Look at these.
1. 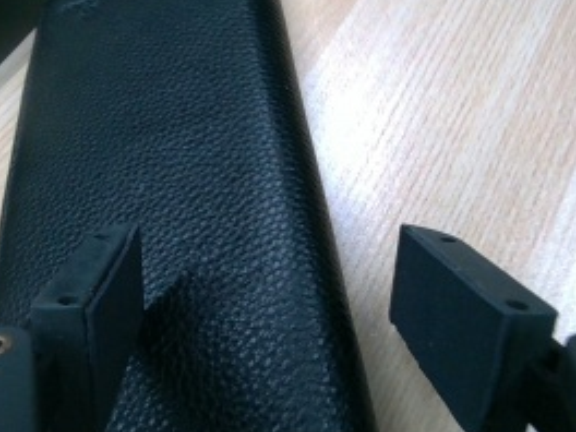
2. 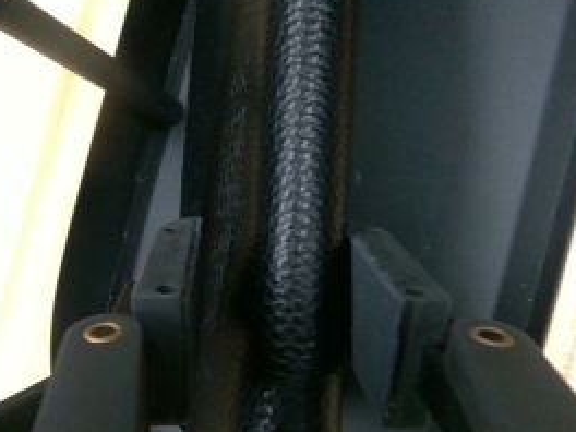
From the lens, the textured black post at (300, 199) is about 0.099 meters away.
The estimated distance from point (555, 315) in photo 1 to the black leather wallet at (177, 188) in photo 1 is 0.079 meters.
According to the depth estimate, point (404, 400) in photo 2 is 0.080 meters from the camera.
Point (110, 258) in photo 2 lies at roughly 0.186 meters from the camera.
